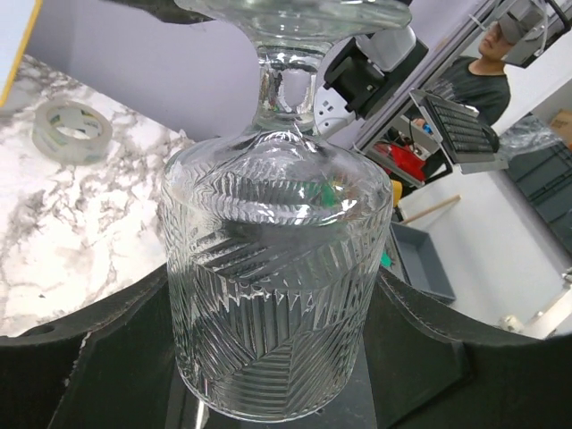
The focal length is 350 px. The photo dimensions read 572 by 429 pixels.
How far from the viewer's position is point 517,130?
233.6cm

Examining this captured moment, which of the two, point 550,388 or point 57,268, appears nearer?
point 550,388

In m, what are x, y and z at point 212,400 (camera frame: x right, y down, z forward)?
(-0.024, 0.058, 0.111)

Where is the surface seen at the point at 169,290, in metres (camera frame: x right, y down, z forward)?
(-0.040, 0.024, 0.116)

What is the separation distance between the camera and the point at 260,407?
0.353ft

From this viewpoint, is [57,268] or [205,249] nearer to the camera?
[205,249]

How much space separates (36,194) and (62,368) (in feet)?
1.780

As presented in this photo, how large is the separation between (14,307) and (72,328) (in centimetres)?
42.8

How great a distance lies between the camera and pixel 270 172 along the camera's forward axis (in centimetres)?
8.7

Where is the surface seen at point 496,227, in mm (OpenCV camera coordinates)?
(1382, 57, 2313)

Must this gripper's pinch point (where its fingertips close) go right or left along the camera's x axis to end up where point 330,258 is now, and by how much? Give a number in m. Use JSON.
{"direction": "right", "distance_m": 0.017}

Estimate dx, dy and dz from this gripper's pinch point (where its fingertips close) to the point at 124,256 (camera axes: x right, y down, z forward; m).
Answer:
(-0.238, 0.038, 0.369)

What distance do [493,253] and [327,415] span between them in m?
2.157

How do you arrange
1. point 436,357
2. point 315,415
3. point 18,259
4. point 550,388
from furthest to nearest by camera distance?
point 315,415 → point 18,259 → point 436,357 → point 550,388

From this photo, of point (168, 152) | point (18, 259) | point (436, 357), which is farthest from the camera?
point (168, 152)

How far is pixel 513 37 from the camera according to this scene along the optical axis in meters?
0.646

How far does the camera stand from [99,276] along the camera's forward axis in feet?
1.571

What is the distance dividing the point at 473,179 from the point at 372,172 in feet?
9.365

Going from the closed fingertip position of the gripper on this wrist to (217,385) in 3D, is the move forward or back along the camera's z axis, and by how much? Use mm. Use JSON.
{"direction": "back", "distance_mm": 43}

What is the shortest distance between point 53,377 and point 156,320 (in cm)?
4.7

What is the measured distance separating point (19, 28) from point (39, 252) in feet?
1.069

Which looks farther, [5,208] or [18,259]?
[5,208]

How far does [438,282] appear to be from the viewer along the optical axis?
2.548 meters

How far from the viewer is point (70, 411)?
0.067m

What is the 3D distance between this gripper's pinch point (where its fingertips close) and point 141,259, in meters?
0.443

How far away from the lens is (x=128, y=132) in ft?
2.243

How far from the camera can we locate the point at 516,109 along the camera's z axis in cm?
235.4
